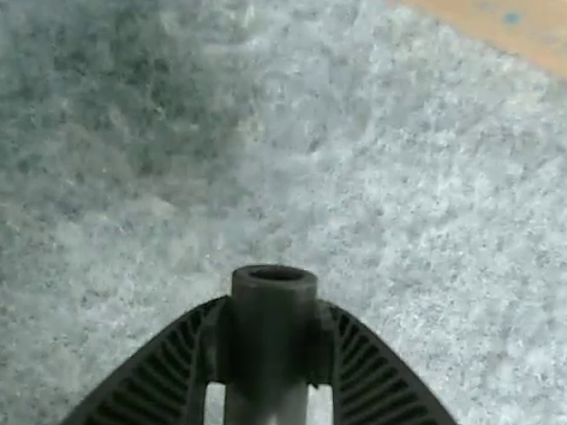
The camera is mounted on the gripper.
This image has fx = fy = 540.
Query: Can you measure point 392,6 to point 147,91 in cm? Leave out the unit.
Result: 9.7
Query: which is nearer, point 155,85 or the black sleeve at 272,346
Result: black sleeve at 272,346
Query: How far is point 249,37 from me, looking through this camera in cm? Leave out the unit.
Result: 20.4
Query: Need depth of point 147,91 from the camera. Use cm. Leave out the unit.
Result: 20.3
